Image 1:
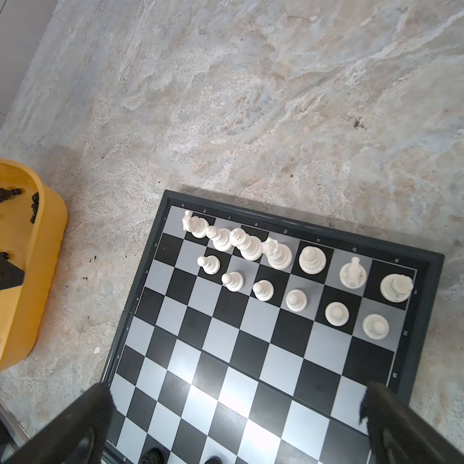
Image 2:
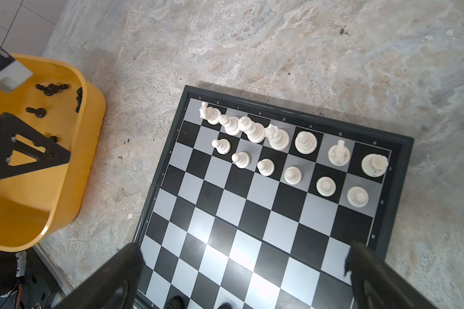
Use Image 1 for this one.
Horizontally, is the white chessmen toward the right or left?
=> right
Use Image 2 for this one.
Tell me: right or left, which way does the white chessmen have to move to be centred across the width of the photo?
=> left
